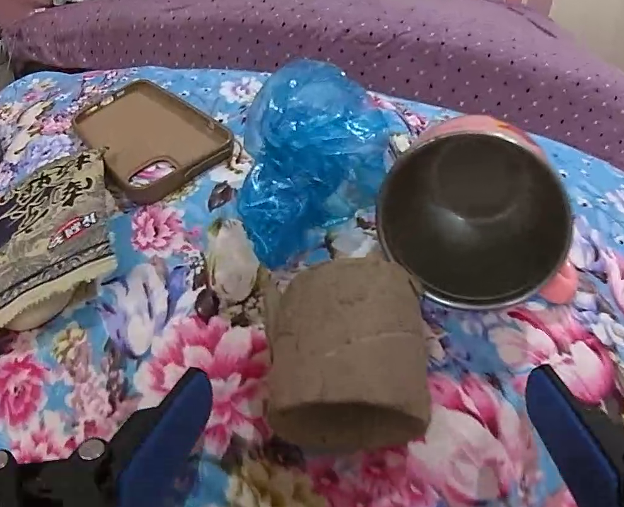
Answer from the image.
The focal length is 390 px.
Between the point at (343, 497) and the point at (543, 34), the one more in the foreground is the point at (343, 497).
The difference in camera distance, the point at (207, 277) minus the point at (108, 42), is -69.1 centimeters.
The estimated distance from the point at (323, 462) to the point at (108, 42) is 115.2 centimeters.
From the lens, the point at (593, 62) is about 70.7 centimeters away.
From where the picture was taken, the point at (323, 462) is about 11.3 centimeters away.
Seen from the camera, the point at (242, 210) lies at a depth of 15.0 centimeters.
